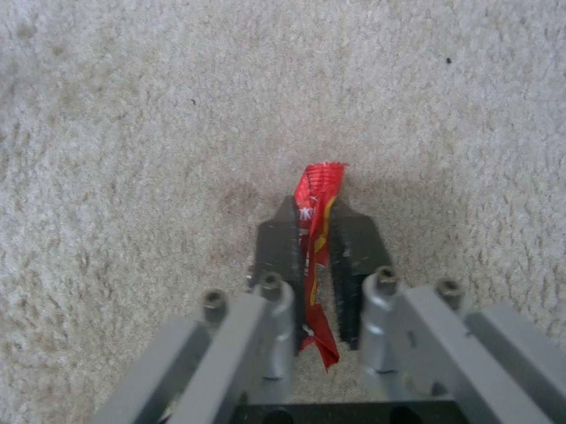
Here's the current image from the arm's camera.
Question: How far back from the lens is point <246, 54> (centimeters)? Just the number.
Answer: 14.3

Question: Find the distance between point <170, 151> and the camera. I need it in centimeters. Just the number.
Answer: 14.7

Question: Depth of point <237, 131> from the viewer (centimeters)? Just the number.
Answer: 14.5

Question: Depth ordering question: point <198, 346> in front of point <285, 73> relative to the camera?
Answer: Yep.

Question: Give me the range from the camera to point <405, 234>. I need it in centimeters. Just the number.
Answer: 14.8

Question: Tell me how far into the scene point <232, 236> sits, measured from the camera. I need it in centimeters. Just the number.
Answer: 15.0

